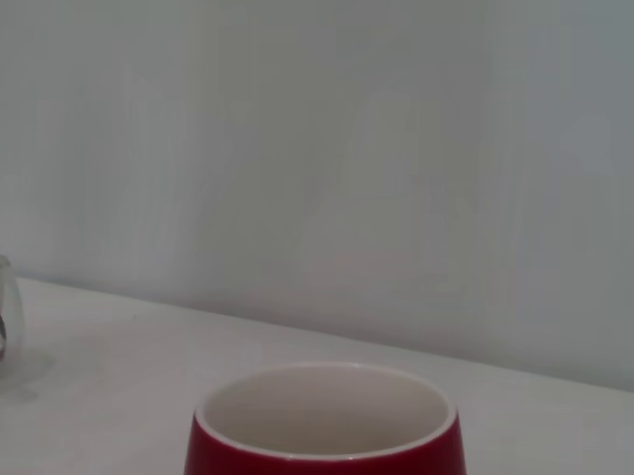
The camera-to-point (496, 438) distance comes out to 43 centimeters.
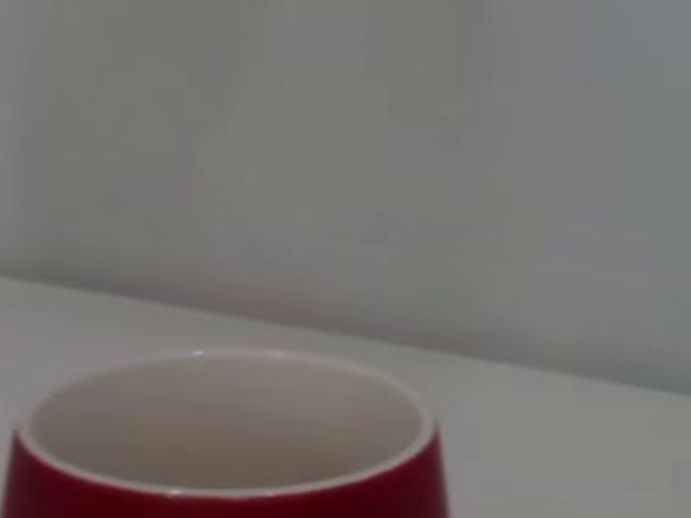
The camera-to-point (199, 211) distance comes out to 59 centimeters.
